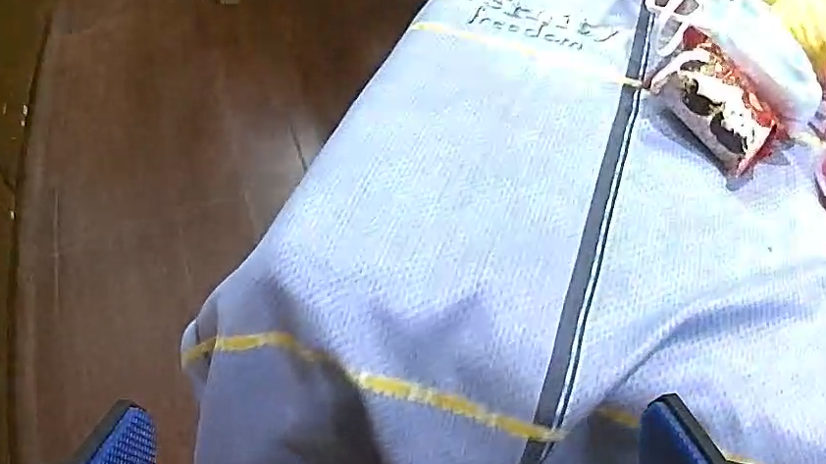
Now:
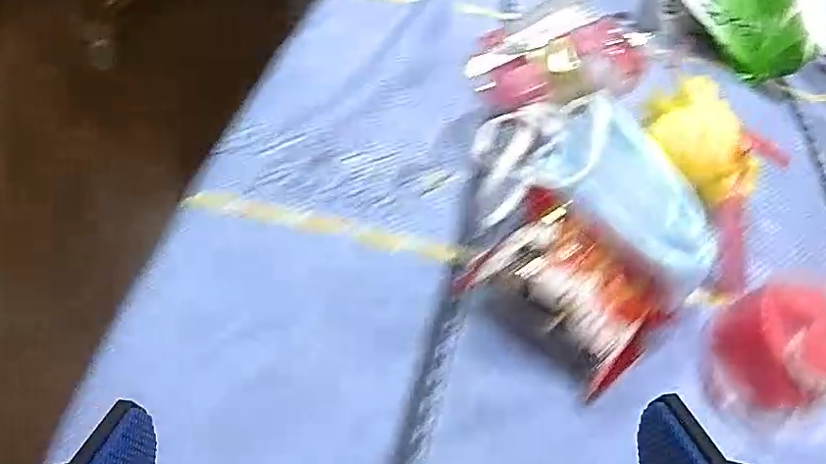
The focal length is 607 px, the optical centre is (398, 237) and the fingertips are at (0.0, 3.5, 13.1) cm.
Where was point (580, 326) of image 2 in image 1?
[731, 117]
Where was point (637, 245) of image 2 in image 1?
[768, 74]
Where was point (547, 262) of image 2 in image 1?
[704, 73]
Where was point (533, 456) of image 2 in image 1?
[698, 212]
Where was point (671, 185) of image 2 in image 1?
[791, 43]
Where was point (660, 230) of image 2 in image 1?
[785, 67]
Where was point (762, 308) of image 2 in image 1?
out of view
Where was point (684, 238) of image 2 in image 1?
[803, 75]
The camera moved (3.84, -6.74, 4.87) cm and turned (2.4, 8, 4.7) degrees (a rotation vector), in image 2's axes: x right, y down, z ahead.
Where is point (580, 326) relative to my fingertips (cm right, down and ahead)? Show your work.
Match in image 1: (731, 117)
Lens distortion: too large to triangulate
Depth by eye ~ 16.1 cm
Right of the camera ~ 5.0 cm
Down from the camera ~ 2.5 cm
From the fingertips = (right, down, depth) - fingertips = (5.0, 2.5, 16.1) - (0.0, 3.5, 13.1) = (5.0, -1.0, 3.0) cm
Between the fingers? no
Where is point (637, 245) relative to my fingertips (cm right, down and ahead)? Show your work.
Match in image 1: (768, 74)
Lens distortion: too large to triangulate
Depth by eye ~ 17.1 cm
Right of the camera ~ 7.1 cm
Down from the camera ~ 0.3 cm
From the fingertips = (right, down, depth) - fingertips = (7.1, 0.3, 17.1) - (0.0, 3.5, 13.1) = (7.1, -3.2, 4.0) cm
Between the fingers? no
